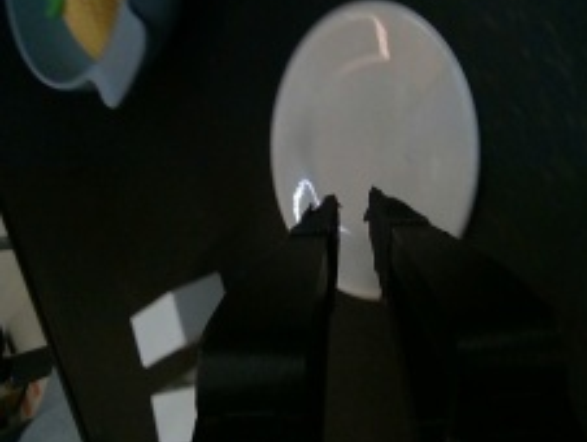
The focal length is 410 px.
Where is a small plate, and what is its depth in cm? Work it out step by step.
Location: (372, 94)
Opposite edges: (280, 212), (461, 72)
Span in pixels = sqrt((461 - 280)**2 + (212 - 72)**2) = 229 px
Physical span ~ 10.2 cm
Depth = focal length * physical span / span in pixels = 410 * 10.2 / 229 = 18.3 cm
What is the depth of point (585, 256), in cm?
15.0
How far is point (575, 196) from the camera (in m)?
0.15
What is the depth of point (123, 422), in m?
0.28
